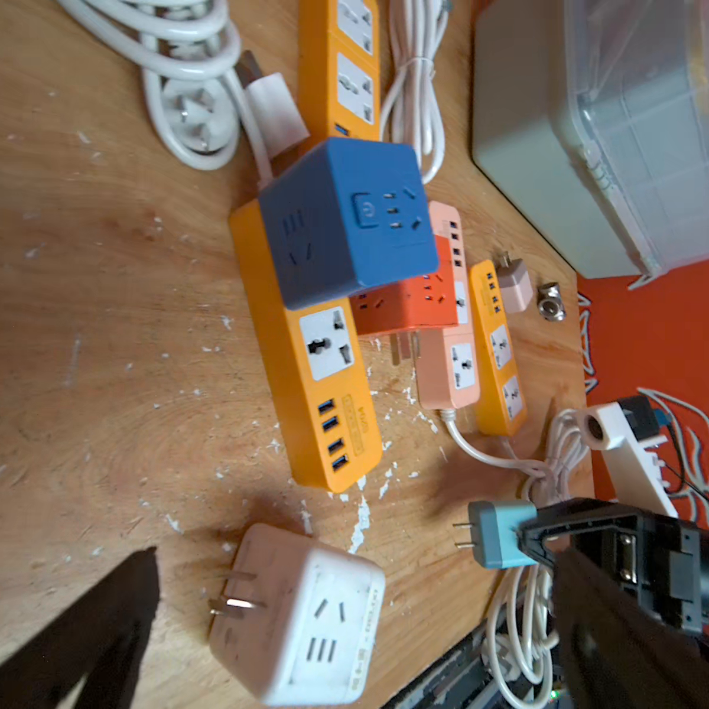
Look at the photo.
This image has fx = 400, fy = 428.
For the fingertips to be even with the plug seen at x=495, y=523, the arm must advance 5.9 inches.
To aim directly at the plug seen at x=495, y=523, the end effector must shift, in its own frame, down.
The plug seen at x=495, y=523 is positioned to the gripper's right.
